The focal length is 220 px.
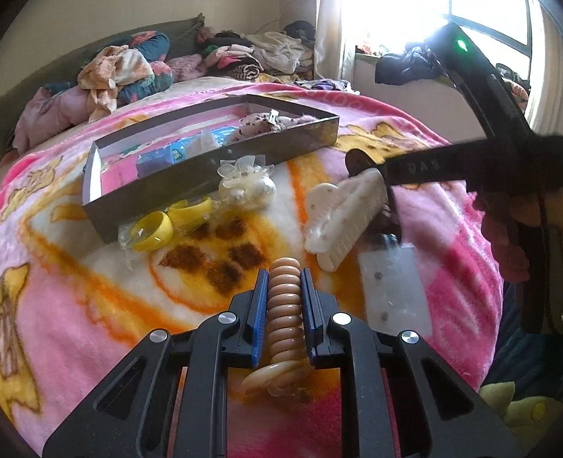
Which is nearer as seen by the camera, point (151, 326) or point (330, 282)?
point (151, 326)

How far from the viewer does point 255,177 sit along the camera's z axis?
0.169 meters

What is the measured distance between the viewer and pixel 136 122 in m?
0.417

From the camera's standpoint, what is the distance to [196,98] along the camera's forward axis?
22.50 inches

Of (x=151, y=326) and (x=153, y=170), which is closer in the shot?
(x=151, y=326)

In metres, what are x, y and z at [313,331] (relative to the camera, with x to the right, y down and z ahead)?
(0.012, 0.038, 0.075)

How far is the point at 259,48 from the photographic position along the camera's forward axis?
1340 millimetres

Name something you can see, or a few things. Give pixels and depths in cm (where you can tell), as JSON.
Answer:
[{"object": "shallow grey box", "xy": [210, 165], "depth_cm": 17.9}, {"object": "clear plastic card", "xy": [392, 296]}, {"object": "window", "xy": [483, 23]}, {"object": "tan spiral hair tie", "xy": [283, 311]}]

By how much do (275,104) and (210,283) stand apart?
0.328 meters

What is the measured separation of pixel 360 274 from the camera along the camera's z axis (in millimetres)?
136

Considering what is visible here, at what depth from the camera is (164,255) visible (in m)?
0.136

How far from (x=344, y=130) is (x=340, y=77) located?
1624mm

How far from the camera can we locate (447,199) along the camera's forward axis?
199 mm

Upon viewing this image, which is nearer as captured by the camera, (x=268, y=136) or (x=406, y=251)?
(x=406, y=251)

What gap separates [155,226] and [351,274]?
13.9 cm

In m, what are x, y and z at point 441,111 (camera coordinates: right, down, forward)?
(1.083, -0.783, 1.072)

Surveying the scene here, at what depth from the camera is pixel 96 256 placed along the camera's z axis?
134mm

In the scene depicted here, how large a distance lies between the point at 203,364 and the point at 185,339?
0.81 inches
